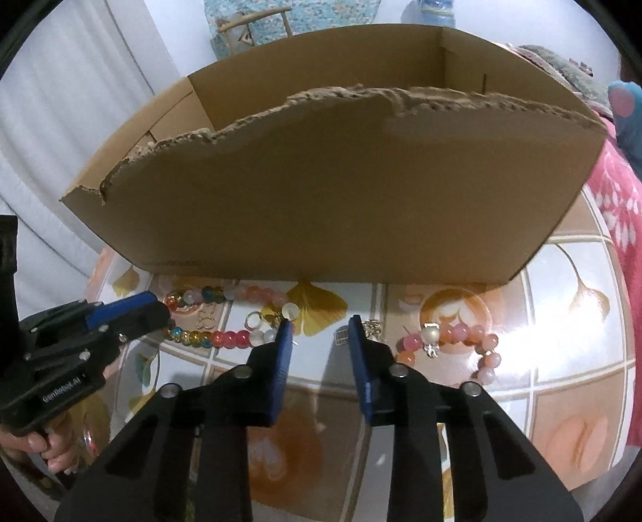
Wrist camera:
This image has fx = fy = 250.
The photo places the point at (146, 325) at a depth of 0.137 metres.
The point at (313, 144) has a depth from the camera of 0.069 metres.
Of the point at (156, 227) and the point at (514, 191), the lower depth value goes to the point at (514, 191).
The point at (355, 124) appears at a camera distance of 0.061 metres.
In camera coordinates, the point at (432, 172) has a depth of 0.071 metres.
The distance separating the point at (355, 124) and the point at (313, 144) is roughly 0.015 metres.
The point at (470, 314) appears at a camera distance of 0.127 metres.
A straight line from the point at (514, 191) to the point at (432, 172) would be 0.036 metres long.
